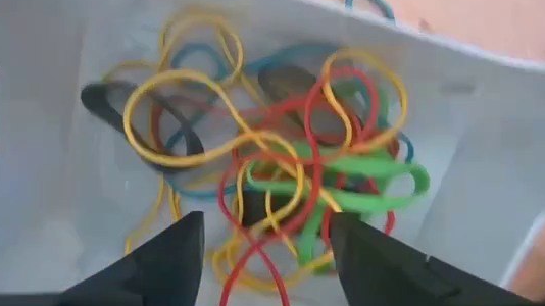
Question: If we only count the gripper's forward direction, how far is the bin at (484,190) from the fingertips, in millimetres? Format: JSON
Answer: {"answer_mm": 30}

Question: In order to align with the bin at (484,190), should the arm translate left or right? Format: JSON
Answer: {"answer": "right"}

